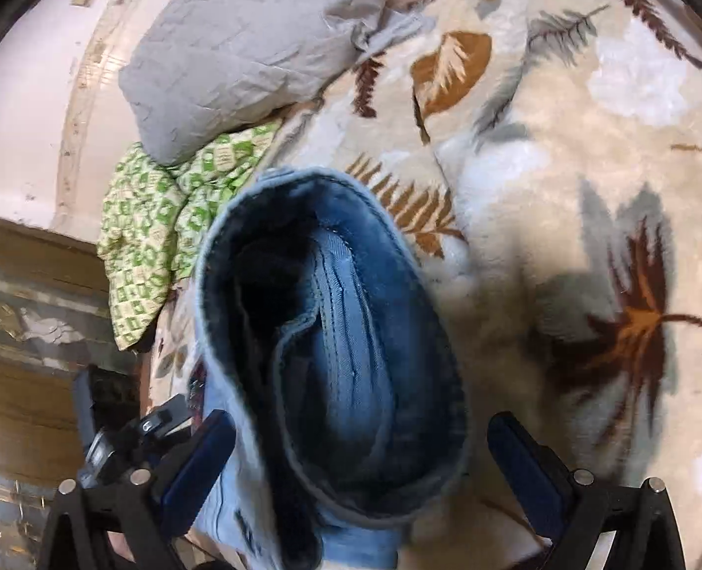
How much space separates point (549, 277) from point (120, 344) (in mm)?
893

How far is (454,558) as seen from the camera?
10.1 cm

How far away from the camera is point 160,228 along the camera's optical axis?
48.9 cm

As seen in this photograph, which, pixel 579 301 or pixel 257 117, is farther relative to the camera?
pixel 257 117

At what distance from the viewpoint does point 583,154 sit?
0.339 feet

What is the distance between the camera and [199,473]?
0.069 meters

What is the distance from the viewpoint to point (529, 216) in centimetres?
9.3

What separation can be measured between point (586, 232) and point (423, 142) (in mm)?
164

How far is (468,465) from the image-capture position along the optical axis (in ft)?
0.394

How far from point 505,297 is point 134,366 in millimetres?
1306

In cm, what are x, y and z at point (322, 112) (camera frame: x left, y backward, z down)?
(3.7, -34.2, -22.2)

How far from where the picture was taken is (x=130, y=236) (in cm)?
58.7

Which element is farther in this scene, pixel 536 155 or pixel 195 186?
pixel 195 186

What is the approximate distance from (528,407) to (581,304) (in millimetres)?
59

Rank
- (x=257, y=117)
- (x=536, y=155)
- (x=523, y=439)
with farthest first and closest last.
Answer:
(x=257, y=117) → (x=536, y=155) → (x=523, y=439)

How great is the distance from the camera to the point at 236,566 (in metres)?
0.220

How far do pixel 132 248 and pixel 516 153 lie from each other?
78.0 centimetres

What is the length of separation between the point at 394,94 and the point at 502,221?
23.1 centimetres

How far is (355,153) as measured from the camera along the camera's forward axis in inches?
10.61

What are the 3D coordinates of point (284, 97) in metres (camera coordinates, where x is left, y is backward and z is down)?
(0.094, -0.367, -0.270)

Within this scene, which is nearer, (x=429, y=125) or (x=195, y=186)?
(x=429, y=125)

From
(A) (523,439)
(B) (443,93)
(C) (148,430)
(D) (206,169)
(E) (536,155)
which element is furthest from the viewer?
(D) (206,169)

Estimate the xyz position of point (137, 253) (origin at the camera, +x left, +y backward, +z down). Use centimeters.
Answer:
(49.6, -58.1, -8.9)
